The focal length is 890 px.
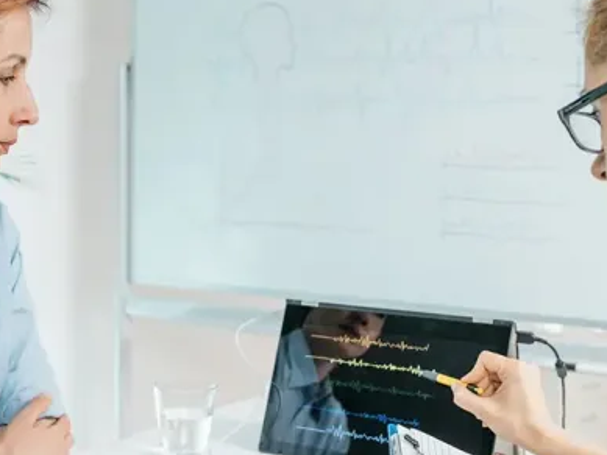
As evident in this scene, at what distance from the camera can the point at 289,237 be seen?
1.80 meters

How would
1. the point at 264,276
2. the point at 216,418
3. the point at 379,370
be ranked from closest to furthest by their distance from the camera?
the point at 379,370 < the point at 216,418 < the point at 264,276

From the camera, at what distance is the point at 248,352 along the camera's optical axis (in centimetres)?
208

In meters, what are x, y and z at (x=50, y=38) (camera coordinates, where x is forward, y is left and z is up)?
(2.28, 0.65, 0.49)

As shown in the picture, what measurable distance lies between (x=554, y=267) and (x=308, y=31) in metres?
0.65

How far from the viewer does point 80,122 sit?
240 centimetres

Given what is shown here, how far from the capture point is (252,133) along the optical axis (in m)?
1.83

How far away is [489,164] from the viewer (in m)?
1.60

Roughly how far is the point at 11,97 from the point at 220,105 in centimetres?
73

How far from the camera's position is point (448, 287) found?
165 centimetres

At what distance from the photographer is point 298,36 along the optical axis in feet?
5.82

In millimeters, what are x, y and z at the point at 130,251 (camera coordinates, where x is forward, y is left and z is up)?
(2028, 399, -56)

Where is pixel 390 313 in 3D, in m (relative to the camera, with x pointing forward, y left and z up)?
(1.33, -0.13, -0.13)

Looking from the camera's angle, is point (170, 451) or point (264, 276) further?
point (264, 276)

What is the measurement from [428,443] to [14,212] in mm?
1495

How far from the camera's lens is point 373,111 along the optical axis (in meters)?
1.71

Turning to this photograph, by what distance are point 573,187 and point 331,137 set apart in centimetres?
46

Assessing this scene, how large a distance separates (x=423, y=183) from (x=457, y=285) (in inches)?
7.9

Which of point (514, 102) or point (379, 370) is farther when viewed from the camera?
point (514, 102)

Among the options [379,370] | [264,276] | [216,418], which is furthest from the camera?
[264,276]

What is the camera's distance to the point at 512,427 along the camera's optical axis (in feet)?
3.60

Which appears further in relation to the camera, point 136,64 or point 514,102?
point 136,64

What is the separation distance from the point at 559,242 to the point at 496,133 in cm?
22
